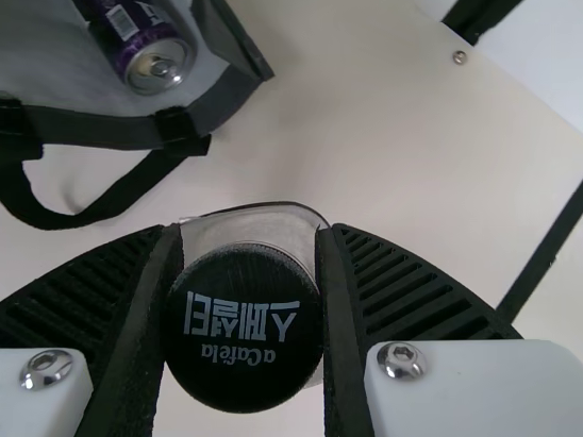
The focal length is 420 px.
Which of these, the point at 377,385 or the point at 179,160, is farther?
the point at 179,160

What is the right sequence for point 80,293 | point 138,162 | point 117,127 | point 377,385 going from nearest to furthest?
point 377,385, point 80,293, point 117,127, point 138,162

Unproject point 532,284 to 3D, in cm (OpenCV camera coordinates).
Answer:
(21.4, 5.9, 37.6)

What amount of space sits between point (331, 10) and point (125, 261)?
14.23 inches

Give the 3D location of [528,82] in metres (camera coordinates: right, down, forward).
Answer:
(0.222, -0.128, 0.392)

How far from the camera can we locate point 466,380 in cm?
6.2

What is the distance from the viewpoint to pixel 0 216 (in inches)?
12.98

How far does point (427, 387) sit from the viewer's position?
6.1 cm

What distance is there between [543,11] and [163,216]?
1.129 feet

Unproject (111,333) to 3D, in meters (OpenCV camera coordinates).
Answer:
(-0.033, 0.021, 0.076)

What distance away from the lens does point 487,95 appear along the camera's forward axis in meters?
0.393

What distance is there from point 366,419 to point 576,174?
425 mm

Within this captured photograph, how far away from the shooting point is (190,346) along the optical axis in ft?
0.309

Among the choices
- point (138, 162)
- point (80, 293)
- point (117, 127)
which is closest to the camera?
point (80, 293)

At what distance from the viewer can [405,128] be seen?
0.380m

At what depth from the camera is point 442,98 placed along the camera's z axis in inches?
15.25

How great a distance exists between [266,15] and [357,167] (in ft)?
0.536

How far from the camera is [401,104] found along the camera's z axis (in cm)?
38.2

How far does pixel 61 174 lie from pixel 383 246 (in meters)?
0.320

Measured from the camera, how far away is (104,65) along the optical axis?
0.974 feet

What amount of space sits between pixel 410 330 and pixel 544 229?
37.0 centimetres

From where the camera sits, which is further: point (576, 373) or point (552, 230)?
point (552, 230)

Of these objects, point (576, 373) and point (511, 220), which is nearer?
point (576, 373)
